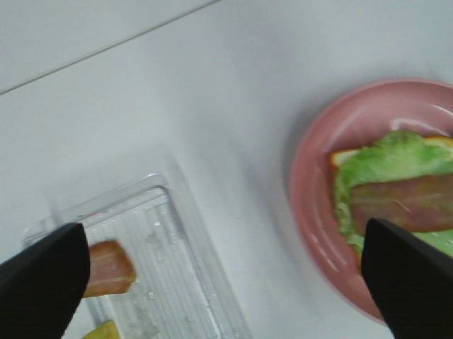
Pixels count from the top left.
Question: If someone slid the lettuce at [401, 155] farther out on the gripper's same side, would it move left or right as seen by the camera?
Answer: right

Question: Hit the lettuce at [401, 155] sideways toward the nearest side edge of the frame. Which way is that, left or right?
Answer: right

